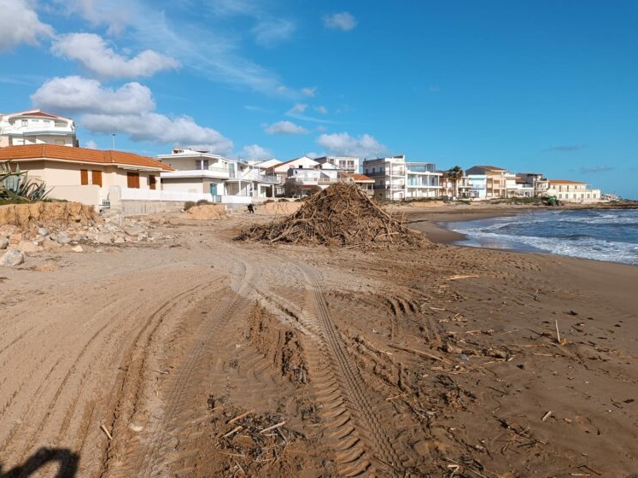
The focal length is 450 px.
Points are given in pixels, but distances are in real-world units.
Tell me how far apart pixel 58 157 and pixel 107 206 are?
5580mm

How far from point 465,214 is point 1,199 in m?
47.6

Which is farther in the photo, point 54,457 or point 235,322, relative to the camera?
point 235,322

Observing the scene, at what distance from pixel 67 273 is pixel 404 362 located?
20.7 feet

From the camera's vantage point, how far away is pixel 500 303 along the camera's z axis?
289 inches

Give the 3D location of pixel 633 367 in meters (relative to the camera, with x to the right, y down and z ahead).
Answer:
(3.20, 1.31, 4.58)

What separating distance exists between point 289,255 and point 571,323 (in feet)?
25.8

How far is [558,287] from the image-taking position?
8841mm

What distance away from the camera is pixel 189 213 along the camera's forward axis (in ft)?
85.2

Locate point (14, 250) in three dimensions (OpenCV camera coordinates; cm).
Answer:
(-571, 22, 855)

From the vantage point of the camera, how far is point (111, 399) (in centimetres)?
357

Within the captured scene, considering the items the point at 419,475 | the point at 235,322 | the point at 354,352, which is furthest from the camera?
the point at 235,322

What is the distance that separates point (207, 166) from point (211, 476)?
165ft

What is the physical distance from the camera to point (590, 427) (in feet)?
11.1

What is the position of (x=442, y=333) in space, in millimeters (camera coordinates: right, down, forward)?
(1554, 1184, 5667)

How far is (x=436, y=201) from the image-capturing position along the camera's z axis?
7467 cm

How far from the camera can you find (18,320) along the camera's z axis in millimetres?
5169

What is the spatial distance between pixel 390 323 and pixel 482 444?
2.95 meters

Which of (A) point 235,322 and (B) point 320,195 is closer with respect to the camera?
(A) point 235,322

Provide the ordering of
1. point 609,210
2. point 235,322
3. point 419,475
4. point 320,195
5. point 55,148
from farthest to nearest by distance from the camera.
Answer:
point 609,210, point 55,148, point 320,195, point 235,322, point 419,475

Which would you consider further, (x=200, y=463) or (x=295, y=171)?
(x=295, y=171)

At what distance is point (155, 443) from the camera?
3.07 meters

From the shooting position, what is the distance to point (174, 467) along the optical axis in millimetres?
2840
